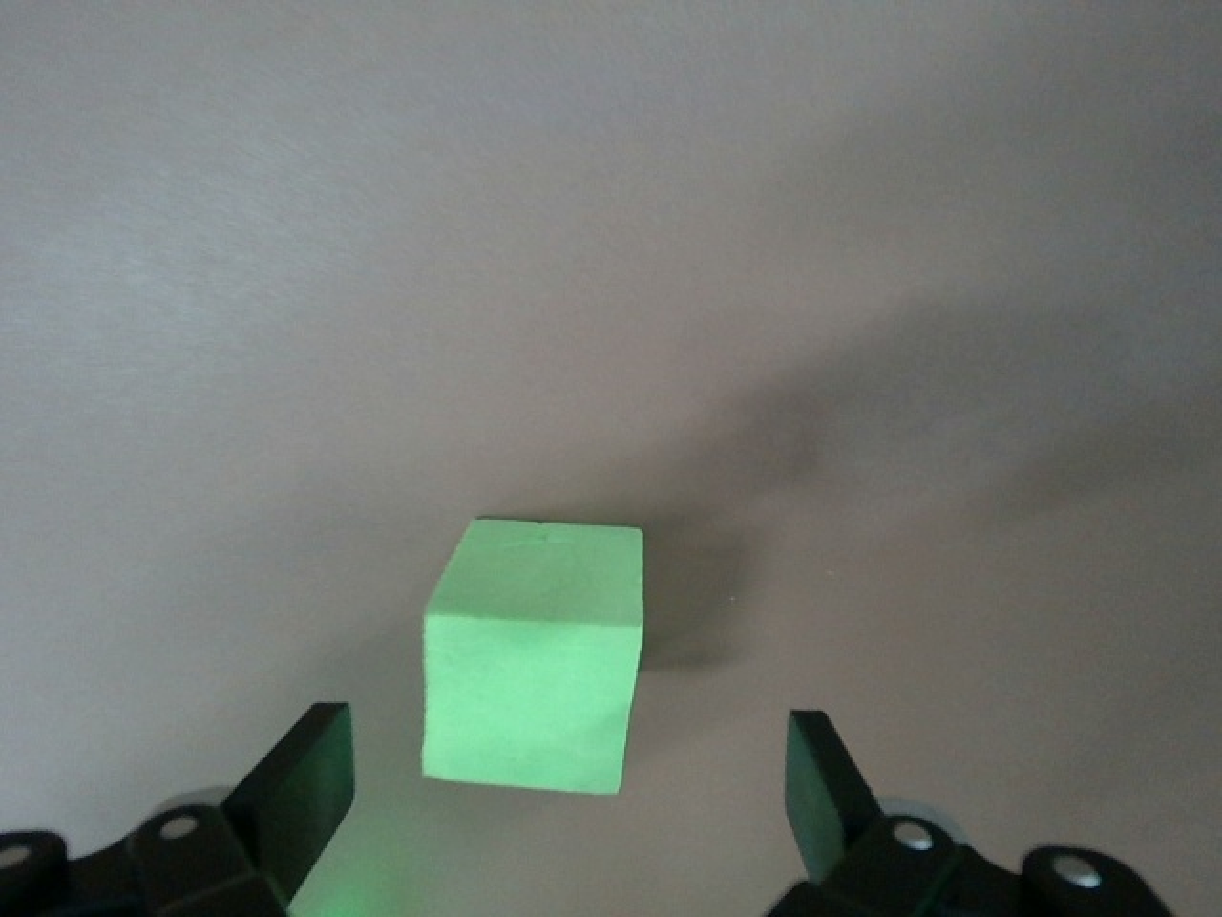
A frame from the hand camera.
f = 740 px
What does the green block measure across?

0.057 m

